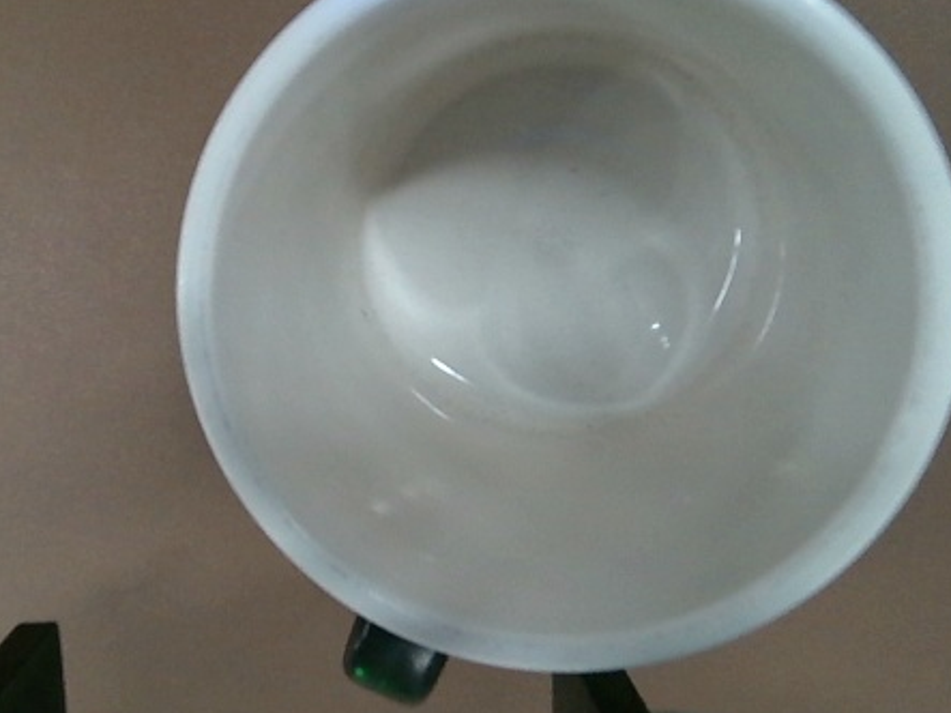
Is the fingertip distance to the cup near x=578, y=265 shorter than 140 mm? Yes.
